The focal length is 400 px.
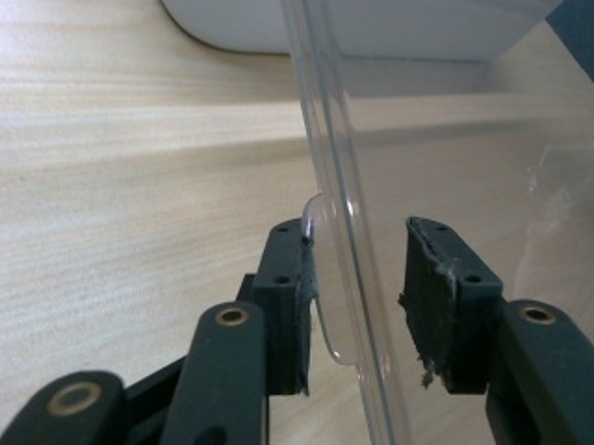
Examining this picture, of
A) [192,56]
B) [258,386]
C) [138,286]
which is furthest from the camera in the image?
[192,56]

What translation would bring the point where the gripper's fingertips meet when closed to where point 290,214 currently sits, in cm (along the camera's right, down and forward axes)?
(-2.1, -1.1, 6.2)

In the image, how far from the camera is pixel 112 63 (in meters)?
0.170

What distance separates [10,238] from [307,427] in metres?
0.110

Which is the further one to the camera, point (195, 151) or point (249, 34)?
point (249, 34)

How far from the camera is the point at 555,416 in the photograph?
4.8cm

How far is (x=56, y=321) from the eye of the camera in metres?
0.120

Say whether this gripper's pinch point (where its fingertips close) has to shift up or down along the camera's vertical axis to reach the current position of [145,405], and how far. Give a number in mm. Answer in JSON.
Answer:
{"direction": "down", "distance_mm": 21}

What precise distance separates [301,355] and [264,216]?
9.5 centimetres

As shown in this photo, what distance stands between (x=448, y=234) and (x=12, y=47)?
16.6cm

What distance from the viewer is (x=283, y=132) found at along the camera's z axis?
0.638ft

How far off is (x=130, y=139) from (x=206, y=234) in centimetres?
4.7

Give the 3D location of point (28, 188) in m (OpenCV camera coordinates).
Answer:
(-0.085, -0.011, 0.134)

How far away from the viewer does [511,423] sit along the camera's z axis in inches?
2.47

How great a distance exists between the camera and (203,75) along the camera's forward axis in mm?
190

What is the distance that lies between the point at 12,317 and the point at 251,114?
0.122 metres

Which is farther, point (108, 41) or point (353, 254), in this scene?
point (108, 41)

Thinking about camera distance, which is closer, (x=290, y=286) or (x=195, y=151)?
(x=290, y=286)

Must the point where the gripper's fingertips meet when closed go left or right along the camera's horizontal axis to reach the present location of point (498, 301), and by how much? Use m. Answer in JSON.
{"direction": "right", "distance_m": 0.018}

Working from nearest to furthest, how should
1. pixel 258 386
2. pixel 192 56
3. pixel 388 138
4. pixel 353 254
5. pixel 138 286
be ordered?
pixel 258 386, pixel 353 254, pixel 138 286, pixel 388 138, pixel 192 56

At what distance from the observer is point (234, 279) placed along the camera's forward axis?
0.491 feet

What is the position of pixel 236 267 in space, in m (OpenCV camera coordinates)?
(-0.022, 0.017, 0.152)

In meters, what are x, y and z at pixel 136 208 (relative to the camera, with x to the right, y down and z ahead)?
(-0.056, -0.005, 0.146)

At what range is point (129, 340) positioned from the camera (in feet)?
0.413

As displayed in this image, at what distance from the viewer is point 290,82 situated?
0.702 feet

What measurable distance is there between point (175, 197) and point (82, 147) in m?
0.035

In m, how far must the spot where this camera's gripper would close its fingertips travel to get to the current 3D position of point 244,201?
0.069
